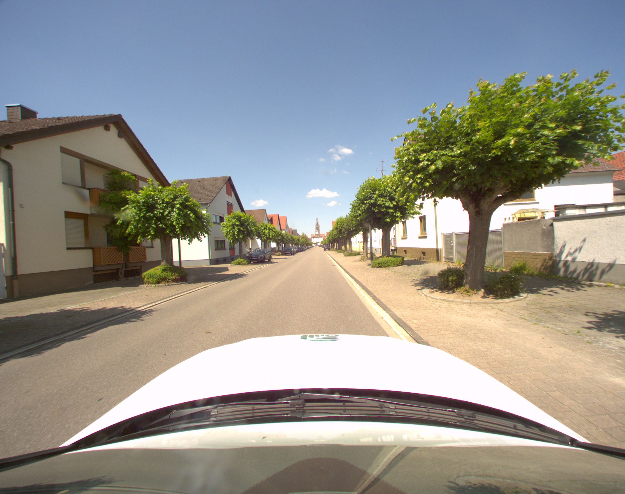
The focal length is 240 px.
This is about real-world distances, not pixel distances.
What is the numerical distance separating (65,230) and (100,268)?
2.19 m

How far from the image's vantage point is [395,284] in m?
8.19

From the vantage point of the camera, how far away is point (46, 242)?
9623 mm

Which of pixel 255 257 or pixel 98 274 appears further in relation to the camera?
pixel 255 257

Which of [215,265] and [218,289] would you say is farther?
[215,265]

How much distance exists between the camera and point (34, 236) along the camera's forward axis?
30.3 feet

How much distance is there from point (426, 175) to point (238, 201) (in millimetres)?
30291

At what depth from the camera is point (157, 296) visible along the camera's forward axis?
8471 mm

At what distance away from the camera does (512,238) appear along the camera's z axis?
28.5ft

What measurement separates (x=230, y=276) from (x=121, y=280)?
553 cm

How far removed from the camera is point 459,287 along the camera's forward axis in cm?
627

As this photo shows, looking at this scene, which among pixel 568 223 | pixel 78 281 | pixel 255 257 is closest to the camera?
pixel 568 223

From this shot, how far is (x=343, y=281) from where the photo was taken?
32.3 feet

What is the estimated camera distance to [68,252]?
1043 centimetres

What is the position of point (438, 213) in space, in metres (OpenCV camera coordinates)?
(7.48, -1.94, 13.81)

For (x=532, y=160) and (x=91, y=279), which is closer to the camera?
(x=532, y=160)

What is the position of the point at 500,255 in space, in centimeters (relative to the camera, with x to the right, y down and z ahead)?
(760, 36, 938)

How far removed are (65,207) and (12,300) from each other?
166 inches

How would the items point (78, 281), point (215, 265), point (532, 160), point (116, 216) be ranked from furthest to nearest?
1. point (215, 265)
2. point (116, 216)
3. point (78, 281)
4. point (532, 160)

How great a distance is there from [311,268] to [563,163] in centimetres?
1287

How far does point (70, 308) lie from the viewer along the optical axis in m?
7.03

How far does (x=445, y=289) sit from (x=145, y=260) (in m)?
16.3

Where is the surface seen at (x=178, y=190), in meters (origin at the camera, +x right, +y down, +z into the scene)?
(-6.47, -2.66, 11.45)
